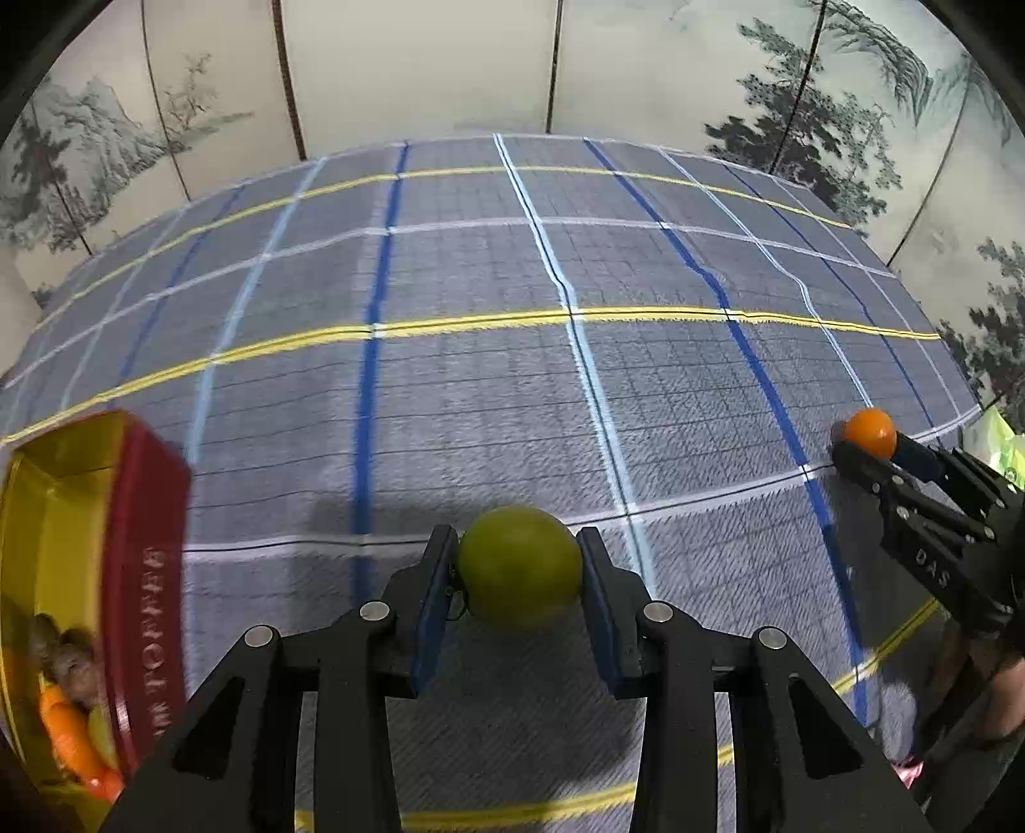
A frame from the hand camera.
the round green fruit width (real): 31 mm
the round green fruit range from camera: 93 mm
